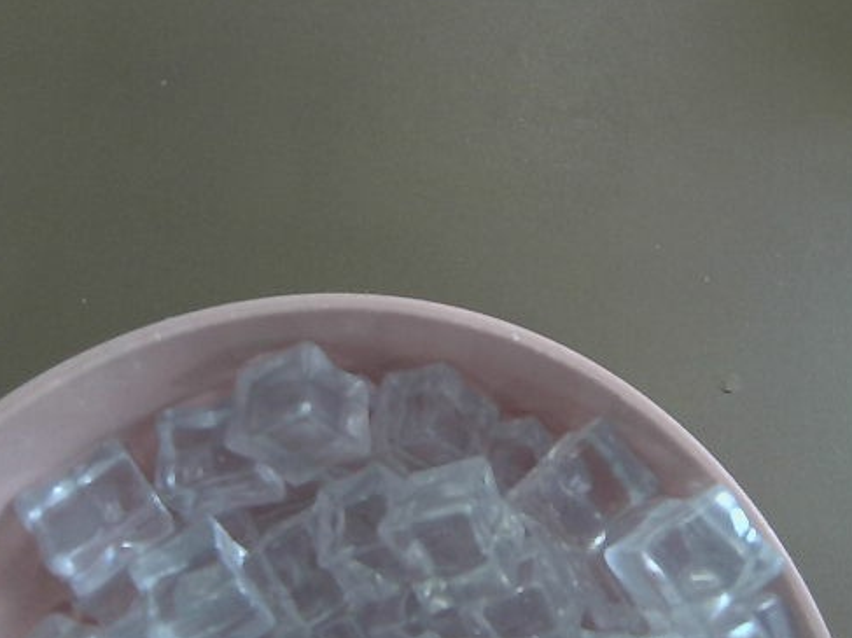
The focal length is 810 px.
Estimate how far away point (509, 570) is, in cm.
17.6
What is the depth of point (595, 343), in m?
0.268
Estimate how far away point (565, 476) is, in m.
0.181
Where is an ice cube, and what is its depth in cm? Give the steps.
Location: (95, 516)
Edge pixels: (65, 474), (125, 566)
Apparent size = √((125 − 65)² + (566 − 474)²) = 110 px
Actual size ≈ 2.5 cm
Distance = focal length × actual size ÷ apparent size = 810 × 2.5 ÷ 110 = 18.4 cm
